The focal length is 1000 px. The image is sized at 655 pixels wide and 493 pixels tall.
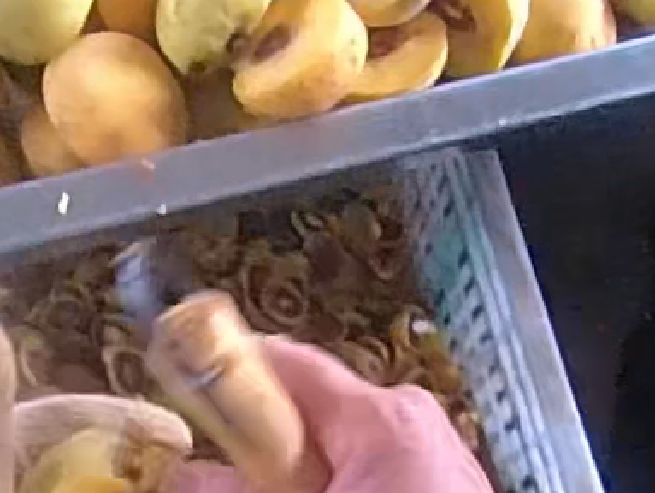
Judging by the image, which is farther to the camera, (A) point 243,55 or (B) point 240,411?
(A) point 243,55

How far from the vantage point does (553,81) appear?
1.319ft

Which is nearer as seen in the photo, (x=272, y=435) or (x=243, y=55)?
(x=272, y=435)

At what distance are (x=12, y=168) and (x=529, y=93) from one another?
0.699 ft

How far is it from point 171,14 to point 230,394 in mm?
185

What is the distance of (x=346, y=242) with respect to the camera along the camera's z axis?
0.75 m

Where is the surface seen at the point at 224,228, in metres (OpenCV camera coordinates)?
(-0.076, -0.014, 0.744)

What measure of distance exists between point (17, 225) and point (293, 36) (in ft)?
0.41

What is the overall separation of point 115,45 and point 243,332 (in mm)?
180

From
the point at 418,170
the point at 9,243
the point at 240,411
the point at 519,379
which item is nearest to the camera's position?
the point at 240,411

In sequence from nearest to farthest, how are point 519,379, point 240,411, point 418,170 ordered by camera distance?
point 240,411
point 519,379
point 418,170

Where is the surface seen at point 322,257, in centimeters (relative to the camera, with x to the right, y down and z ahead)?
(-0.4, 0.8, 74.2)

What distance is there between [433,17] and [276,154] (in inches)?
3.91

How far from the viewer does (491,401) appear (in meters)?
0.62

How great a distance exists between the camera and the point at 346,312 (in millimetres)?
703

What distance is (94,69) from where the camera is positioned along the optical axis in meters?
0.38

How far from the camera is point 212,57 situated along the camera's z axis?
1.271 feet

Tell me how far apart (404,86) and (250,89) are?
0.222ft

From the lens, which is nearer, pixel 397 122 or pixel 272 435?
pixel 272 435

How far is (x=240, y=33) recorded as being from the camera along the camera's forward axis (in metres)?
0.38

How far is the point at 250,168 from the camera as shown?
0.38m

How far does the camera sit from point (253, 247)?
739mm

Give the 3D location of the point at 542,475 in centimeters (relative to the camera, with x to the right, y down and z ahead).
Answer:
(11.6, 12.2, 55.0)
